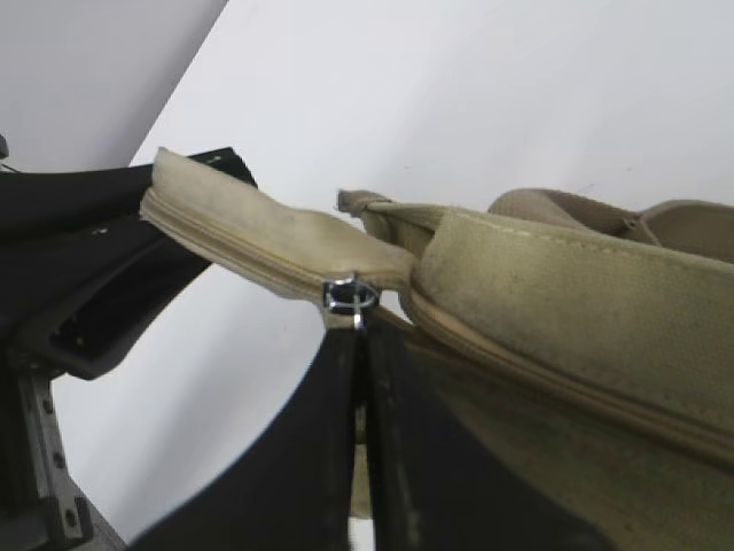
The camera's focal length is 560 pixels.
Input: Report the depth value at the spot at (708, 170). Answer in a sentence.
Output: From where the picture was taken, the spot at (708, 170) is about 31.4 cm away.
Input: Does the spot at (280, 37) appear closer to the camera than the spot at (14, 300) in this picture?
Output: no
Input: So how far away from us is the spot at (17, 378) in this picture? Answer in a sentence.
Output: Measured from the camera, the spot at (17, 378) is 16.4 cm away.
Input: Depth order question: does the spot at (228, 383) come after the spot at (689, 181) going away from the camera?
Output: yes
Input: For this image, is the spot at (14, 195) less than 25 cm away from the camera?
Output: yes
